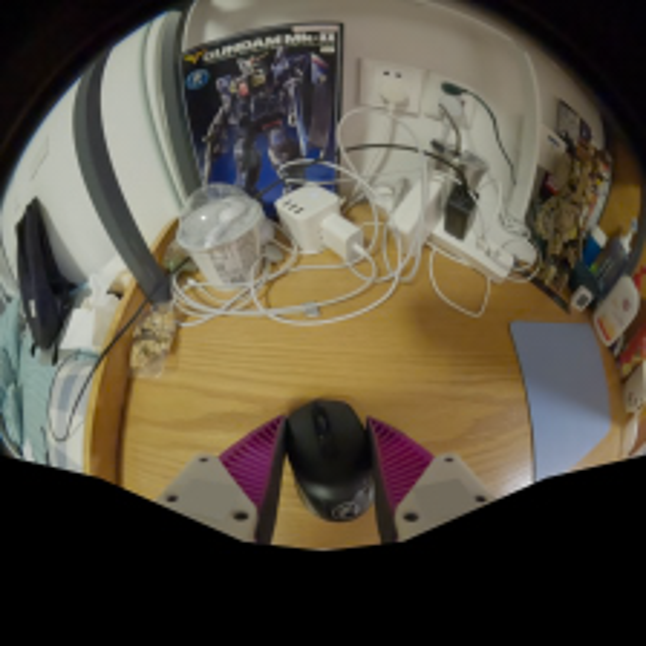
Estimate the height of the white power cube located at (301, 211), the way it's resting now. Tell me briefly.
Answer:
Its top is 6.3cm up.
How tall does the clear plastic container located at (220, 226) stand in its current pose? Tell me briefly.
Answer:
It's 10.6cm tall.
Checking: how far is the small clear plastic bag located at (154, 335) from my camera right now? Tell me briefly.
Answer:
It's 22.7cm away.
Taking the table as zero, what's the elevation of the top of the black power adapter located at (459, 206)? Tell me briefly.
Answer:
It reaches 10.5cm.
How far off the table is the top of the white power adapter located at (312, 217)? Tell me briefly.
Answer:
It reaches 6.3cm.
